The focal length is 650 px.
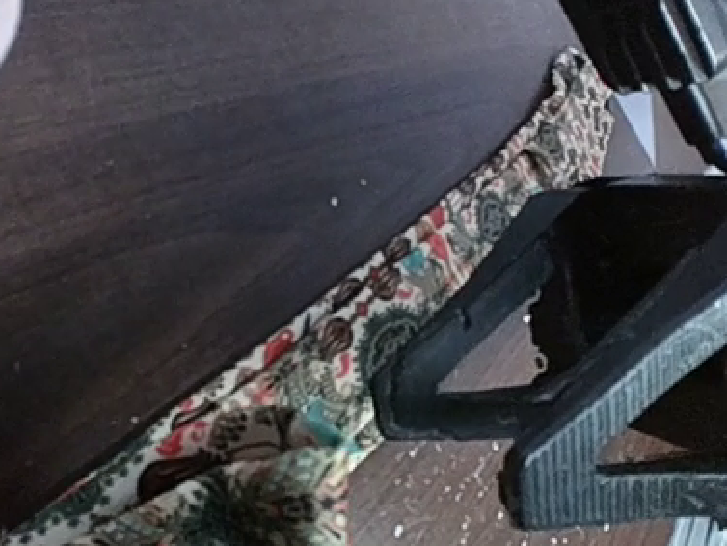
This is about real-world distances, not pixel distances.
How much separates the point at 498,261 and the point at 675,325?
0.059 meters

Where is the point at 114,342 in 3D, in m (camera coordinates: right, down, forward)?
(-0.066, 0.019, 0.163)

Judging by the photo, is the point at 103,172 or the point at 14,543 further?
the point at 103,172

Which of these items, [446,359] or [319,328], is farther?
[319,328]

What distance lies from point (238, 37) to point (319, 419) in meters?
0.150

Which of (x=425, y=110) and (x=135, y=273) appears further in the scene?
(x=425, y=110)

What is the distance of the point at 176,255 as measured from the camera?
0.612ft

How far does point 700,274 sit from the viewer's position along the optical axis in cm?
10.3

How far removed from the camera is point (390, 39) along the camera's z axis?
1.050 feet

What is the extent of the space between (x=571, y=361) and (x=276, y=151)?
12.9 cm

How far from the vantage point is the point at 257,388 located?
0.182 meters

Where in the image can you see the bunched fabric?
(257,516)

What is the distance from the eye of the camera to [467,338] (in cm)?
14.4

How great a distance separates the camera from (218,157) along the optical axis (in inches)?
8.35

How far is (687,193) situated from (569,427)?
0.073 m

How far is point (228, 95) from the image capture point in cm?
22.6

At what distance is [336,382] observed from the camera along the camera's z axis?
0.201 metres

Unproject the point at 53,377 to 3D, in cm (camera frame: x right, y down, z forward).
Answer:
(-7.7, 2.6, 14.7)
